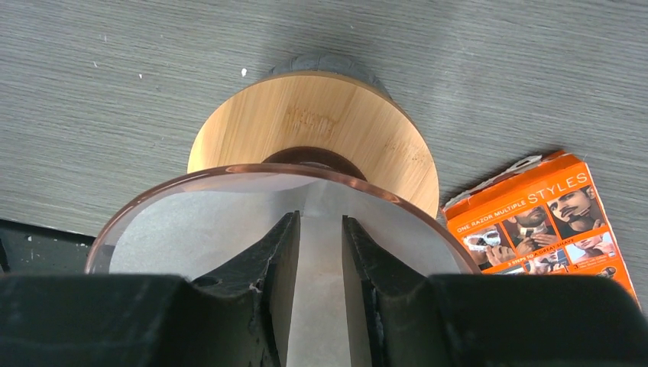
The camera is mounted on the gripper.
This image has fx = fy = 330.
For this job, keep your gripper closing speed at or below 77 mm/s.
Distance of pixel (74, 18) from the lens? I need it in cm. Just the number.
23.2
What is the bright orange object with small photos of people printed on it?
A printed box
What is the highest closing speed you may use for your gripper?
You may close the gripper at up to 77 mm/s.
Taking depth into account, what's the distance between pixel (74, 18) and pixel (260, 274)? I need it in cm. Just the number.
26.2
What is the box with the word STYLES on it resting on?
The grey wood-grain surface
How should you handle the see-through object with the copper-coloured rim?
Grip it gently and avoid knocking its rim, since it may be breakable.
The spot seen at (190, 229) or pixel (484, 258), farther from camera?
pixel (484, 258)
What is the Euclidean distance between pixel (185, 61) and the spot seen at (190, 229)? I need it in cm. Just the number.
16.7
